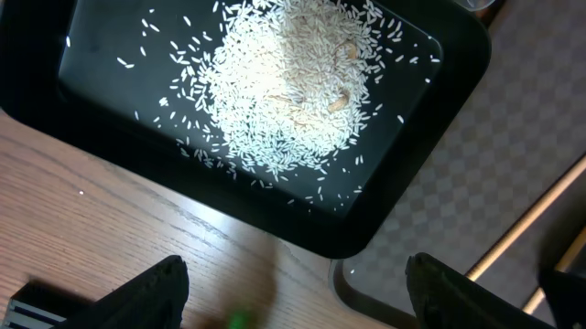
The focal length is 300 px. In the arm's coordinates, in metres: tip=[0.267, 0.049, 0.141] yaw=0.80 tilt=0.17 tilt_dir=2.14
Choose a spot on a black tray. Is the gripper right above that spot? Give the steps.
Black tray: pixel (48, 104)
Where the gripper would land: (287, 153)
Gap right in the picture: about -0.175 m
Gap up in the picture: about 0.039 m
Picture right, in the arm's axes = (cos(yaw), sin(yaw)) = (cos(0.80), sin(0.80)) = (0.697, 0.717)
Picture up, in the arm's axes = (-sin(yaw), cos(yaw)) = (-0.717, 0.697)
Move = gap right * picture right + gap up * picture up = -0.175 * (0.697, 0.717) + 0.039 * (-0.717, 0.697) = (-0.150, -0.098) m
Goal = tip + move = (0.267, 0.049) + (-0.150, -0.098) = (0.117, -0.049) m
Length of the move = sqrt((-0.150)^2 + (-0.098)^2) = 0.179 m
Lined up (within 0.02 m)? 0.179 >= 0.02, so no
